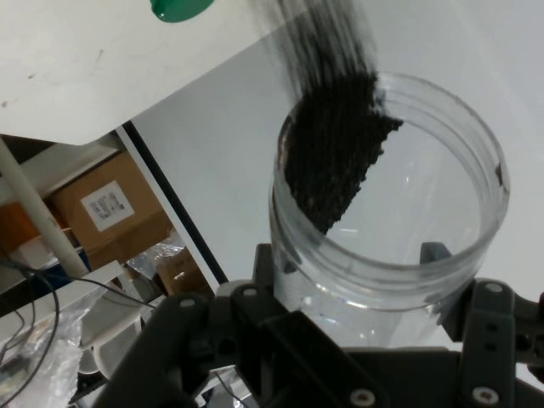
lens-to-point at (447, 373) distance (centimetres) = 11
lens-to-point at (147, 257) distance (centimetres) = 141
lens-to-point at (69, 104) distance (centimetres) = 60
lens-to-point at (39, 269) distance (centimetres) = 121
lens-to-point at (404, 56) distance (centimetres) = 85
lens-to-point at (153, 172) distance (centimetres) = 97
